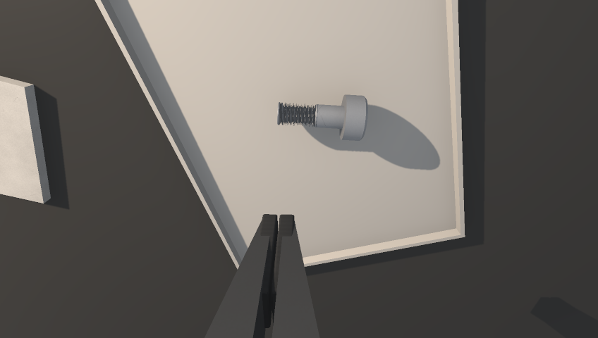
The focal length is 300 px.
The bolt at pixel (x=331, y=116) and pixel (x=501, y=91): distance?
The real-world distance between the bolt at pixel (x=331, y=116) and pixel (x=501, y=91) is approximately 12.4 cm.

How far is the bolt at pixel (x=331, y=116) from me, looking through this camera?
The camera is separated from the bolt at pixel (x=331, y=116) by 19.6 cm.

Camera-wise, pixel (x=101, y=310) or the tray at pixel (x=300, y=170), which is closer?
In the comparison between pixel (x=101, y=310) and the tray at pixel (x=300, y=170), the closer to the camera is the tray at pixel (x=300, y=170).

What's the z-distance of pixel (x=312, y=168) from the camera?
The distance from the camera to pixel (x=312, y=168) is 24.0 cm.

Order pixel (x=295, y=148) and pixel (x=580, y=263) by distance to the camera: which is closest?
Of pixel (x=295, y=148) and pixel (x=580, y=263), the shallower in depth is pixel (x=295, y=148).

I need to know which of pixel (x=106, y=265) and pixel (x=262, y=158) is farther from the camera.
Given pixel (x=106, y=265) and pixel (x=262, y=158), the farther one from the lens is pixel (x=106, y=265).

